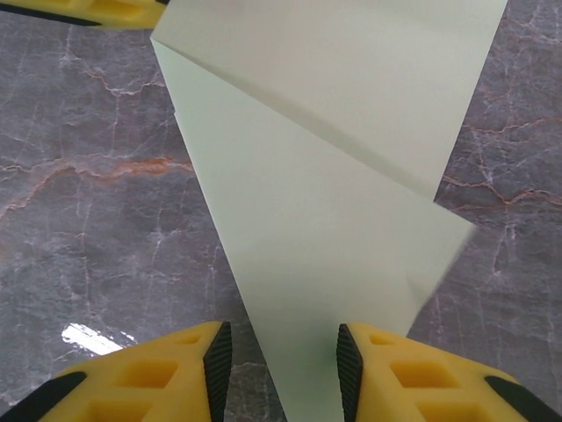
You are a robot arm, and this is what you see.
- Check whether the distance from the camera to the smooth table at 97,221 is below 200 millimeters.
1: Yes
2: No
- 1
- what is distance of the spot at 452,207 to the camera
1: 77 millimeters
2: 164 millimeters
3: 112 millimeters
- 3
- Give me the depth of the spot at 221,317.
1: 193 millimeters
2: 112 millimeters
- 2
- Between the smooth table at 97,221 and the spot at 64,211, how far is it? Use mm.
- 13 millimeters
- How do the spot at 105,358 and the spot at 266,356 compare, which is closer to the camera?
1: the spot at 266,356
2: the spot at 105,358
- 2
- From this vantage point, how far off is the spot at 272,287?
1: 76 millimeters
2: 111 millimeters
- 2
